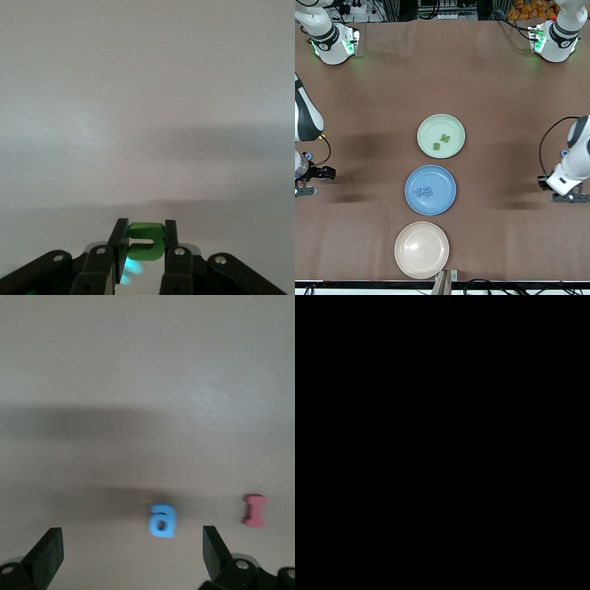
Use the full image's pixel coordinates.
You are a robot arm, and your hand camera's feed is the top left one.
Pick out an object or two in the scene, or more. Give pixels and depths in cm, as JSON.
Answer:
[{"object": "green letter", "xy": [157, 241], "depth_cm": 14.5}]

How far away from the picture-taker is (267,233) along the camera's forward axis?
8.16 inches

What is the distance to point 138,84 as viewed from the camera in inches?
8.15

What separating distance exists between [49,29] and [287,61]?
0.21 metres

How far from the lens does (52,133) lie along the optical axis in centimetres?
21.2

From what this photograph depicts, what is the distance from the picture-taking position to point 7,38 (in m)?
0.21

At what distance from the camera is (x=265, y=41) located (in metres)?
0.20

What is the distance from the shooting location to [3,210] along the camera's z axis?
0.710 feet

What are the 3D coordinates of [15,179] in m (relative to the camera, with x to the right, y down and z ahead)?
(-0.116, 0.028, 0.215)

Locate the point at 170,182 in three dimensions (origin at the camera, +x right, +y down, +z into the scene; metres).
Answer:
(0.020, 0.031, 0.209)

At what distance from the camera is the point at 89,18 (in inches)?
8.13

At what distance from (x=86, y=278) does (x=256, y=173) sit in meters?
0.17

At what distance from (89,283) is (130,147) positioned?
132 mm

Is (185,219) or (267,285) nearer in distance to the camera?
(267,285)

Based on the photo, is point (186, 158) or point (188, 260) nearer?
point (188, 260)

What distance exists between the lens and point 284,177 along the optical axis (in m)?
0.20

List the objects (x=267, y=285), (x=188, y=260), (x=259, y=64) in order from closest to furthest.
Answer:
(x=267, y=285), (x=188, y=260), (x=259, y=64)

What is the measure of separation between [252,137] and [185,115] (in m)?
0.06
